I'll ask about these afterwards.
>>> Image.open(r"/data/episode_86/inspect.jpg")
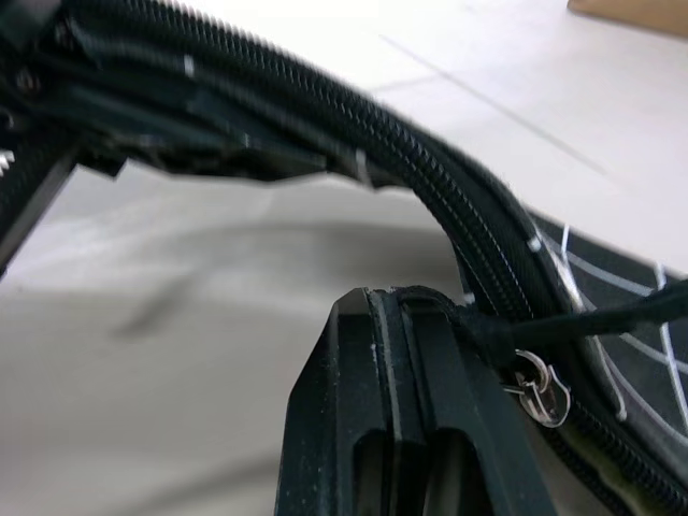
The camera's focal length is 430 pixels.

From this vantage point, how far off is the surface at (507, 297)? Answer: Around 0.083 meters
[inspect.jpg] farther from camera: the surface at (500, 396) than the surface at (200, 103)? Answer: Nope
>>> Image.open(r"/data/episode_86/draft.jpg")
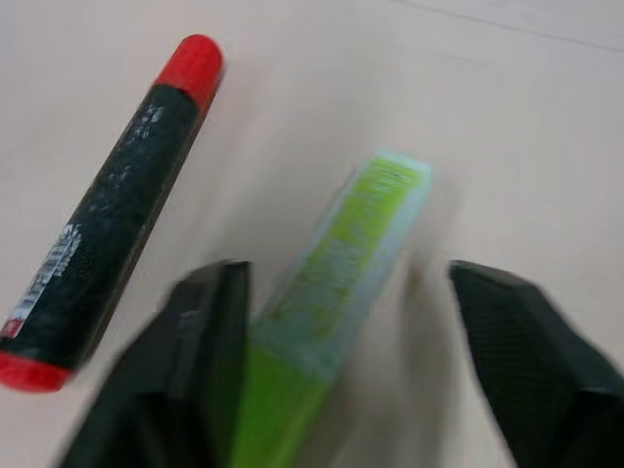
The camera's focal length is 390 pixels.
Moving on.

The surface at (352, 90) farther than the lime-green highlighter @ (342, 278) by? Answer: Around 0.052 meters
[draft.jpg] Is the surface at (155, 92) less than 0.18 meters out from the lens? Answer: Yep
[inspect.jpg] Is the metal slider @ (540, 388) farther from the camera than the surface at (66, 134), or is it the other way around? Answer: The surface at (66, 134)
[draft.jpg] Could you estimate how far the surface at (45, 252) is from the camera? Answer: Around 0.117 meters
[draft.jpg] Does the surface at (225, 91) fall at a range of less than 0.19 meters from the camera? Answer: Yep
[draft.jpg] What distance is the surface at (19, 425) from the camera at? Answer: Around 0.097 meters
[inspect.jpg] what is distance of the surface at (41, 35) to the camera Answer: Around 0.091 meters
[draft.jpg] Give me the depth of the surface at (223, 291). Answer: Around 0.077 meters
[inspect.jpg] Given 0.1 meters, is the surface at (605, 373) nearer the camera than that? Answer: Yep
